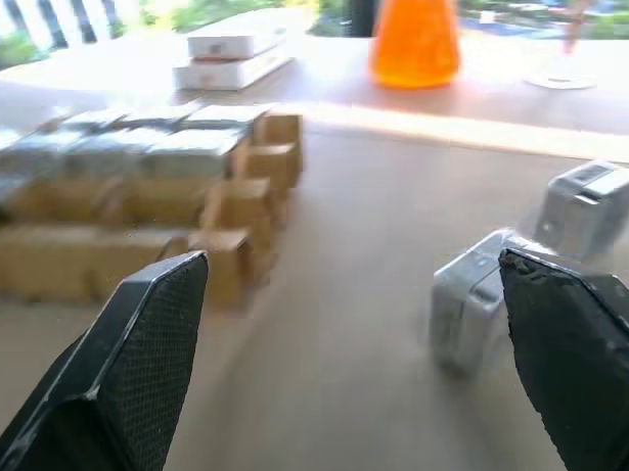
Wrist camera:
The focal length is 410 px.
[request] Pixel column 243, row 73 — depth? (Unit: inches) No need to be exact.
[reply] Roughly 17 in.
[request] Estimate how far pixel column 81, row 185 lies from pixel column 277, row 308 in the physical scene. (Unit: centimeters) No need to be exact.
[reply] roughly 12 cm
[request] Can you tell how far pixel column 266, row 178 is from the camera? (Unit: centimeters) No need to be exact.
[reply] Its depth is about 21 cm.
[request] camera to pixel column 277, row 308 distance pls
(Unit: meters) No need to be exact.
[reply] Roughly 0.17 m from the viewpoint.
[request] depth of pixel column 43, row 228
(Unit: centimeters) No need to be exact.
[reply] About 18 cm from the camera.
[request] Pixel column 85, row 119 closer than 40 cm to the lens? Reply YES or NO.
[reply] YES
